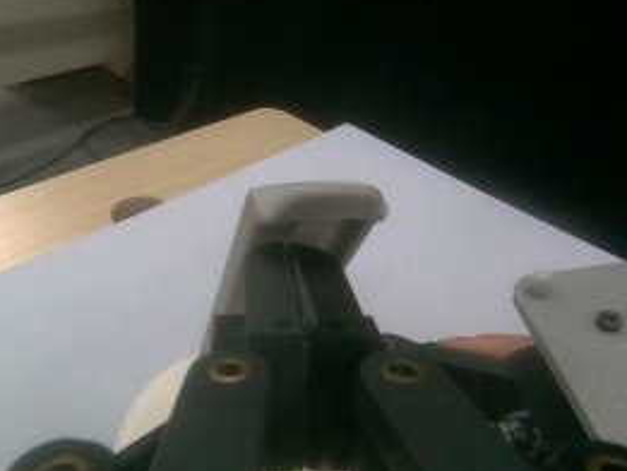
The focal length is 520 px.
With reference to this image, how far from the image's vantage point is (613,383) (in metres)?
0.103

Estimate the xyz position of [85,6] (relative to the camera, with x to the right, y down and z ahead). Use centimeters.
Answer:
(-64.1, -64.7, 140.6)

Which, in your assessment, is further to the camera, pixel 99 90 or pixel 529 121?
pixel 99 90

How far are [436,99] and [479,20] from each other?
0.429ft

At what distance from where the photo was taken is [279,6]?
3.553 feet

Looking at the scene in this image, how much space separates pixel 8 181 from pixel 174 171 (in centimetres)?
119.4

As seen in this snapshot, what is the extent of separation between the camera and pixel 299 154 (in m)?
0.473

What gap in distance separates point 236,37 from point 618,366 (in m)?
1.268

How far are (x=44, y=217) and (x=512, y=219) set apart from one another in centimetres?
37.5

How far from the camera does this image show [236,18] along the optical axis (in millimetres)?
1223

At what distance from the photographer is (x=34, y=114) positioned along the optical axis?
5.484 ft

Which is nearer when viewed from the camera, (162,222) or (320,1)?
(162,222)

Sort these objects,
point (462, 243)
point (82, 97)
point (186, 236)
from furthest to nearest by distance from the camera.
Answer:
point (82, 97), point (462, 243), point (186, 236)

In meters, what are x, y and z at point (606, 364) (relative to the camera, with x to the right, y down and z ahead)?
(0.055, 0.025, 0.107)

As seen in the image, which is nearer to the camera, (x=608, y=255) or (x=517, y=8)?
(x=608, y=255)

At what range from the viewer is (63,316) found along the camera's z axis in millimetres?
275

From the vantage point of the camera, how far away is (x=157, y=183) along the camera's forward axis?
425mm

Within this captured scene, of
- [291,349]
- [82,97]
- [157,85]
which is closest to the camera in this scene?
[291,349]

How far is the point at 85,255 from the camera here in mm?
315

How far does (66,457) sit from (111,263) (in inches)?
10.97

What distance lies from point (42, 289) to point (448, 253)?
28.2 centimetres

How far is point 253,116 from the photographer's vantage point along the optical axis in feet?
1.821

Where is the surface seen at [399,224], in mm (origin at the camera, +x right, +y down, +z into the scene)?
(65, -8, 419)
